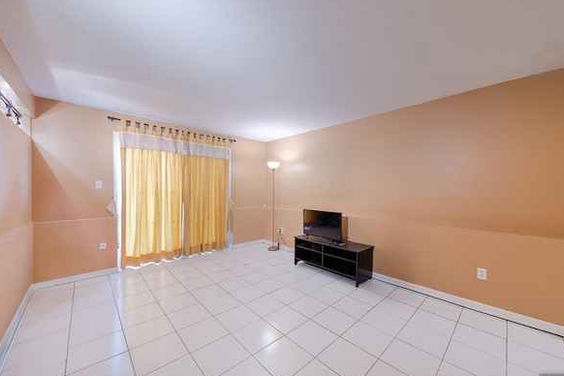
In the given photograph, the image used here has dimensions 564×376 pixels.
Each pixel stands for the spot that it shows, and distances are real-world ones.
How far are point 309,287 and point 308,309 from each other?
548 millimetres

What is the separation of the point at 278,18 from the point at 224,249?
4.16 metres

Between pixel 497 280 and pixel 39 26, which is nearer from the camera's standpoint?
pixel 39 26

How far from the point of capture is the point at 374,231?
10.5 ft

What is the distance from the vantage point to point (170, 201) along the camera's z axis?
3954 millimetres

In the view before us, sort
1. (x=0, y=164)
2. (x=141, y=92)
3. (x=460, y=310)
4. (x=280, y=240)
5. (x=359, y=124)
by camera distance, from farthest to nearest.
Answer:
(x=280, y=240) > (x=359, y=124) > (x=141, y=92) > (x=460, y=310) > (x=0, y=164)

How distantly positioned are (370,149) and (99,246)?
14.4 feet

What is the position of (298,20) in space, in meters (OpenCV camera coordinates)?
(0.13, -1.18, 1.55)

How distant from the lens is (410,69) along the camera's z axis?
2.08 metres

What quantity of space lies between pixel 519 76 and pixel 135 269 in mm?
5599

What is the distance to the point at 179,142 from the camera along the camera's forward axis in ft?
13.4

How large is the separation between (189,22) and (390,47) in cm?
157

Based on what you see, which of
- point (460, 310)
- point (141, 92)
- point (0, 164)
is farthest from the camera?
point (141, 92)

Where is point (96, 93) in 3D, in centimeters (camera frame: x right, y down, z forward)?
(-232, -118, 285)

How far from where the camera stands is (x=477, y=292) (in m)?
2.29

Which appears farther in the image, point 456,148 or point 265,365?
point 456,148

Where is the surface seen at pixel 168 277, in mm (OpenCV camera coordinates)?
(-1682, 1345, 3254)

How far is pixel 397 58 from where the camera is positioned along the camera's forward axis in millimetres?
1925

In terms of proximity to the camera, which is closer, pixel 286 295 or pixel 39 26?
pixel 39 26

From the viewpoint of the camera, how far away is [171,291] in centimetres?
283

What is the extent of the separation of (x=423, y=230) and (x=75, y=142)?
4.94m

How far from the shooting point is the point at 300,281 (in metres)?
3.09

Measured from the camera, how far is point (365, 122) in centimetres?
341
